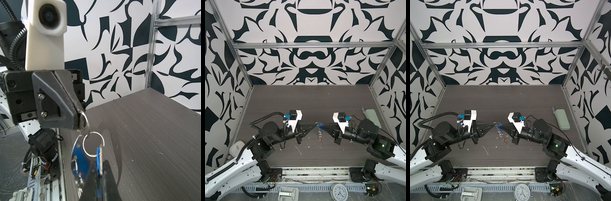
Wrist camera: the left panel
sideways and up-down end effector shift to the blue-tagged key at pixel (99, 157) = Right 0 cm, then up 1 cm
